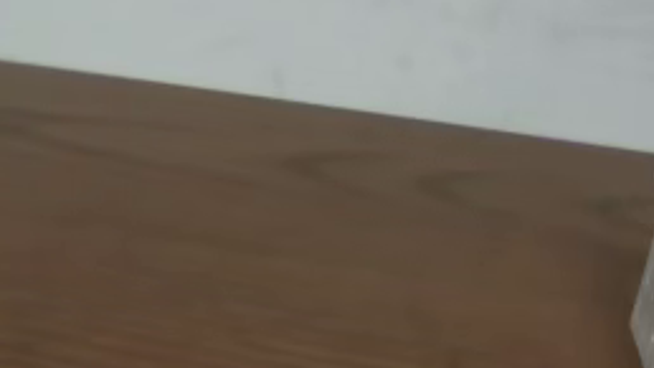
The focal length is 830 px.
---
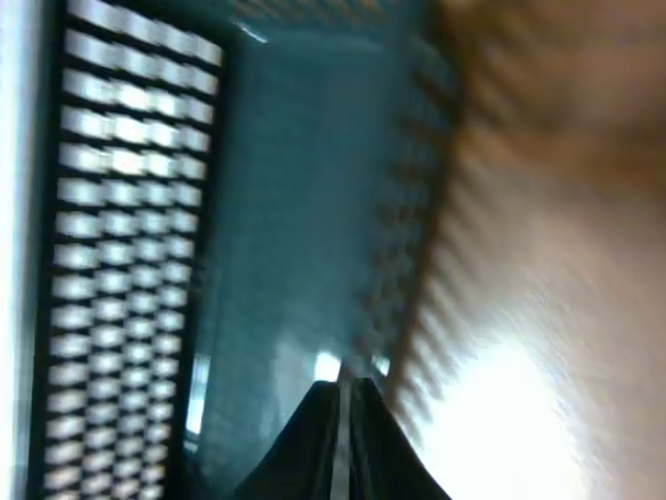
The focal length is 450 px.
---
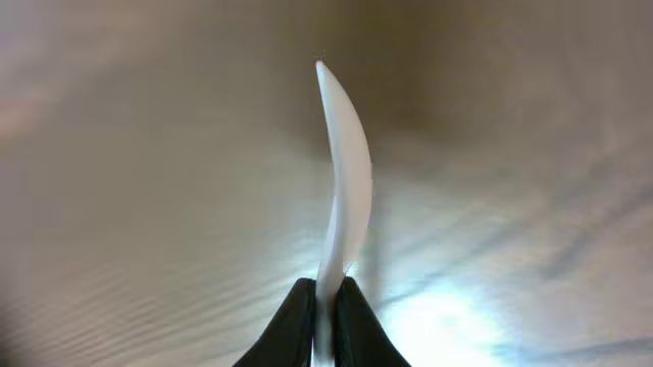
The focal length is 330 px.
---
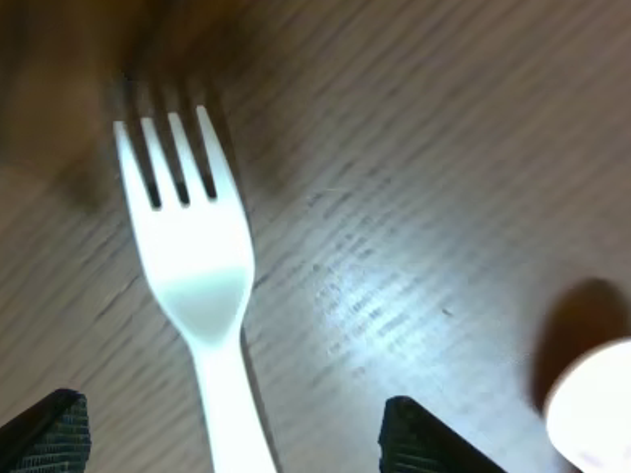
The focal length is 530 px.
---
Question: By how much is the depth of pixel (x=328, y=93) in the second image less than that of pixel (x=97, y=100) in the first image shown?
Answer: 36.6 centimeters

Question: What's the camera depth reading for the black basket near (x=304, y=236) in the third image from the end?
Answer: 23.8 centimeters

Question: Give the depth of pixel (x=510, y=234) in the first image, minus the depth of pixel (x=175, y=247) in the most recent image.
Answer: 37.4 centimeters

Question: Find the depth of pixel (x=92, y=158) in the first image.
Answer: 50.9 centimeters

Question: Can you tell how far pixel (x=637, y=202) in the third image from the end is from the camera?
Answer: 13.8 centimeters

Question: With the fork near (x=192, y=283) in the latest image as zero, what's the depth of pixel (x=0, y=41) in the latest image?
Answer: -2.5 centimeters

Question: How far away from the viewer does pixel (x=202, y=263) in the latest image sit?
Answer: 11.7 centimeters

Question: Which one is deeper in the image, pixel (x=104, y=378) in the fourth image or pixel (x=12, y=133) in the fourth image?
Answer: Pixel (x=104, y=378) in the fourth image

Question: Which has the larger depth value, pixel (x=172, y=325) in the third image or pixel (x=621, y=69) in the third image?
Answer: Pixel (x=172, y=325) in the third image

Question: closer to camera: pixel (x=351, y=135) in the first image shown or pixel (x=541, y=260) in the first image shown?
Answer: Pixel (x=541, y=260) in the first image shown

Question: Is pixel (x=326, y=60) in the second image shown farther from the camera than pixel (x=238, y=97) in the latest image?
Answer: Yes

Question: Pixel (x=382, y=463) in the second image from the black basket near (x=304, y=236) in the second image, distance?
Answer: 17.9 centimeters

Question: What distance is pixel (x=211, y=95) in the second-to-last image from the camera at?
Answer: 15.8 centimeters

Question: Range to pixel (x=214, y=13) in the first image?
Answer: 59.6 centimeters

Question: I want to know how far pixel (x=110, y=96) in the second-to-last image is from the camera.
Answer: 16.9 centimeters

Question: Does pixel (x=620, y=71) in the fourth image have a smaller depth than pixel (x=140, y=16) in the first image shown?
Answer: Yes

